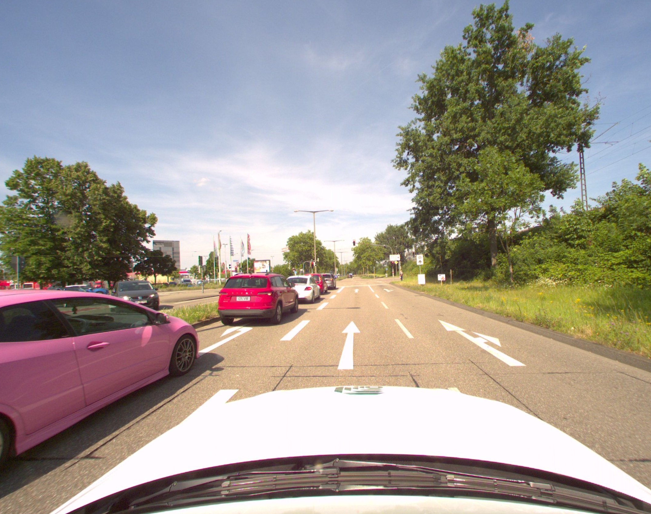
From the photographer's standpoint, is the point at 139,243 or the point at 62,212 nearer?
the point at 62,212

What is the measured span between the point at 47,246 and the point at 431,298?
60.9 metres

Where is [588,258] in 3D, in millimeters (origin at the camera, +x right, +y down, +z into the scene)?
(12772, 39, 13083)

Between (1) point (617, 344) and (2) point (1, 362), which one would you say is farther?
(1) point (617, 344)

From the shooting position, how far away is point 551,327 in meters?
6.27

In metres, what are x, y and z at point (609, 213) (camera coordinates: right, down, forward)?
(17.29, -2.62, 16.45)

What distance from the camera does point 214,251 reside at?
75303 millimetres

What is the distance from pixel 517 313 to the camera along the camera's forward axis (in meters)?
8.00

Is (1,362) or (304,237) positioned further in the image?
(304,237)

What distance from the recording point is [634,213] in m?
13.2

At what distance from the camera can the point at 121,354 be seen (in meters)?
3.58

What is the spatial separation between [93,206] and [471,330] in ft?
214

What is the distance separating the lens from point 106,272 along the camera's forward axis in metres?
55.8

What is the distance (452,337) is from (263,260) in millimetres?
62924

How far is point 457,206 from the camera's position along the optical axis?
51.4ft

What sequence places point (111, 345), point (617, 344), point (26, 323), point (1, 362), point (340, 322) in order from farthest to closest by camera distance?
point (340, 322) → point (617, 344) → point (111, 345) → point (26, 323) → point (1, 362)

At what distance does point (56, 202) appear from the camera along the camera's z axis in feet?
193

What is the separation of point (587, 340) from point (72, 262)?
6610cm

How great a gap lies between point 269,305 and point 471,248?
2958 centimetres

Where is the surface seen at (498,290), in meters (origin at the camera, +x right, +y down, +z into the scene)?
(9.77, 1.85, 15.60)

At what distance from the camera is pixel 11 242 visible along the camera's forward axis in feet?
167

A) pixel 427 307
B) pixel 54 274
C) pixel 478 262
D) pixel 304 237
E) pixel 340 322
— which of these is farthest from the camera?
pixel 304 237

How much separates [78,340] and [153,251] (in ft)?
251
